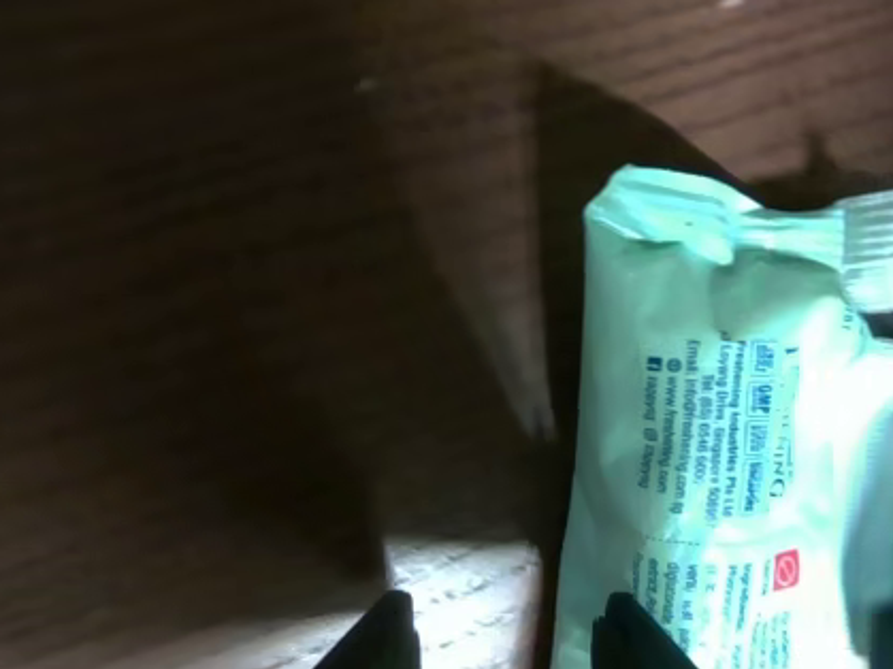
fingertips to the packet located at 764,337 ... 0.052 meters
